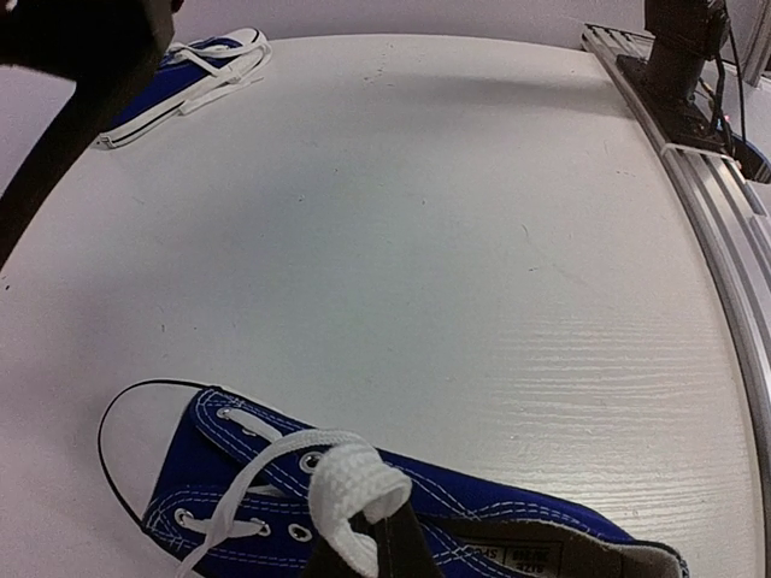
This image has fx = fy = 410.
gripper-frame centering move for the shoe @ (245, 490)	1.9 inches to the left, 1.5 inches down.
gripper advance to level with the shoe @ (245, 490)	0.9 inches.
